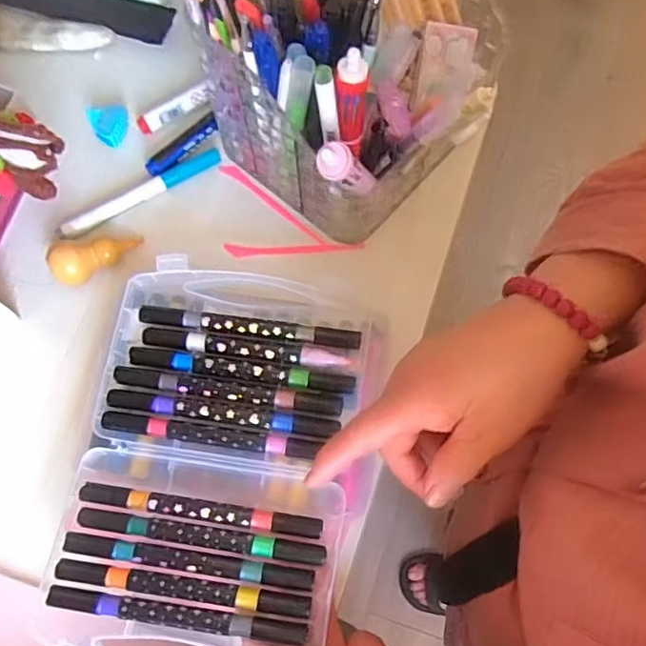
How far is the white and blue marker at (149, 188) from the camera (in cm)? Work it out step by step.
Edges: (58, 237), (220, 154)
Physical span across the view ≈ 13.9 cm
Span in the image = sqrt((220 - 58)^2 + (237 - 154)^2) = 182 px
Focal length ≈ 570 px
Distance = focal length * physical span / span in the image = 570 * 13.9 / 182 = 43.5 cm
